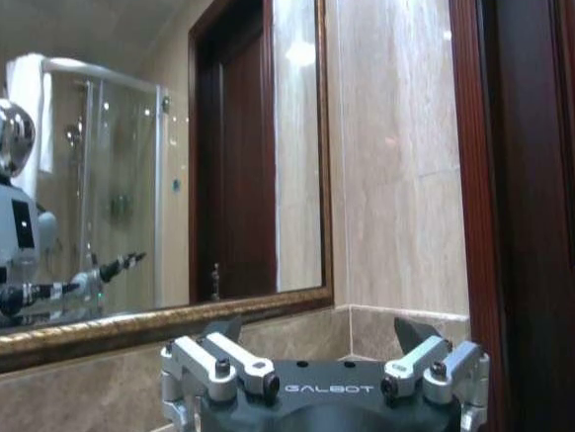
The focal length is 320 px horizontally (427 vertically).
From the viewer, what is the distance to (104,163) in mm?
2172

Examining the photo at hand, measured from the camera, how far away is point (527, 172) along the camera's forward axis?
768 mm

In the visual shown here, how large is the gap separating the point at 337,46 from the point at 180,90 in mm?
1227

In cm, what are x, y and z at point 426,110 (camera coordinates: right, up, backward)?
(38.4, 22.0, -87.5)

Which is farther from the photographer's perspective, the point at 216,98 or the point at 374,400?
the point at 216,98

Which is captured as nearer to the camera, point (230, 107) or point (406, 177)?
point (406, 177)

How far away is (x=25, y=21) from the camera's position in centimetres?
211.3

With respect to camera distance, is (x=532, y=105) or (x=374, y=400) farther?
(x=532, y=105)

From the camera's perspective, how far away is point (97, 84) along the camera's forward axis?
2090 millimetres

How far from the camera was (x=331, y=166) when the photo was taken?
1.061 metres

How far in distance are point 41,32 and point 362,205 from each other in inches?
92.52

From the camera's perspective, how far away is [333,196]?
1.055 metres

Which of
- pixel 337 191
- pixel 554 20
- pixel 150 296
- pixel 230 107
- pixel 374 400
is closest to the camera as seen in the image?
pixel 374 400

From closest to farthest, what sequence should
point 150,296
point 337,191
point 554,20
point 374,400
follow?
point 374,400 → point 554,20 → point 337,191 → point 150,296

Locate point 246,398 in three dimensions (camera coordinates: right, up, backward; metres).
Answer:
(-0.015, -0.049, -0.115)

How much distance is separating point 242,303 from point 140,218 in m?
1.810

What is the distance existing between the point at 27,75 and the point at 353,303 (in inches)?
81.89

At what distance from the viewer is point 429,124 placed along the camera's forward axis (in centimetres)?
86.6

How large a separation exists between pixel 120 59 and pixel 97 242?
1.082 m

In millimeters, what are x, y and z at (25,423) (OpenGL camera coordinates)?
(-386, -229, -492)

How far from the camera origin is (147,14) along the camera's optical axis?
2.074 m

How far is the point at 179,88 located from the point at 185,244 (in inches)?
28.77

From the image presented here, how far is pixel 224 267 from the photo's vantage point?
1.771 metres
